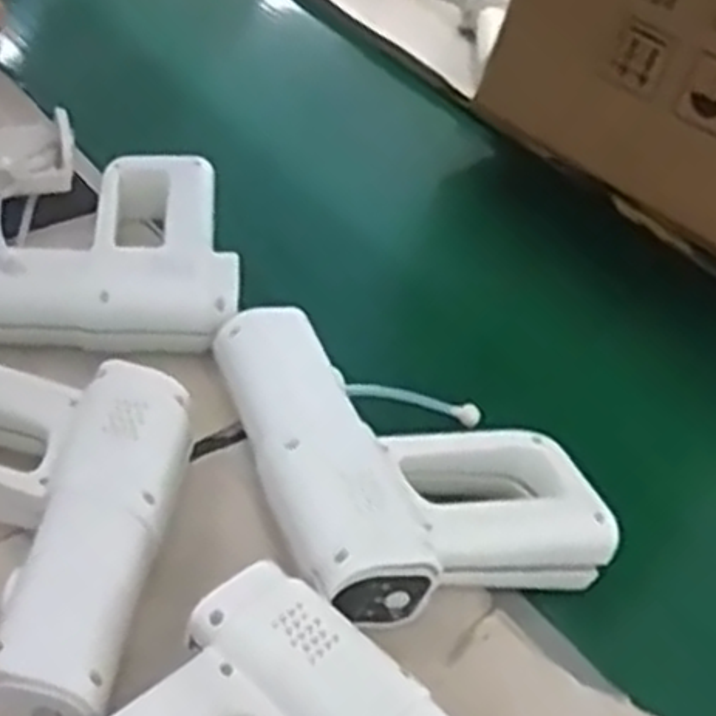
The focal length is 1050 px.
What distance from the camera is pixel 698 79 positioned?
85.1 cm

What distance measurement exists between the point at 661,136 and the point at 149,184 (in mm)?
411

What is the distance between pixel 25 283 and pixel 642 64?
52.2cm

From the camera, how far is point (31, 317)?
673mm

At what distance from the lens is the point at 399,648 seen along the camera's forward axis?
58.2 cm

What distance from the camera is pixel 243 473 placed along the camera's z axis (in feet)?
2.175

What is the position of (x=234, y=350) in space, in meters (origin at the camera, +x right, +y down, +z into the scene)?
(-0.080, -0.005, 0.671)

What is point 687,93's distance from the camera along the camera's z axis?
0.862 meters

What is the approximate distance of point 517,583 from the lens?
2.074 ft

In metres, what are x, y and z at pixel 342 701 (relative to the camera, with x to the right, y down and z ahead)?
(-0.009, 0.161, 0.502)

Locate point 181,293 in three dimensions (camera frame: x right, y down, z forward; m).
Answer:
(-0.118, -0.043, 0.692)

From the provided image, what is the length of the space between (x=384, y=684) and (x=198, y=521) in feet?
0.569

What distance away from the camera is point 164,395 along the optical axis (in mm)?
608

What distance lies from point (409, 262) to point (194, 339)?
50.9 cm

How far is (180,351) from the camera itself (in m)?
0.712

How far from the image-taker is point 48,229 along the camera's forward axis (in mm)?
802
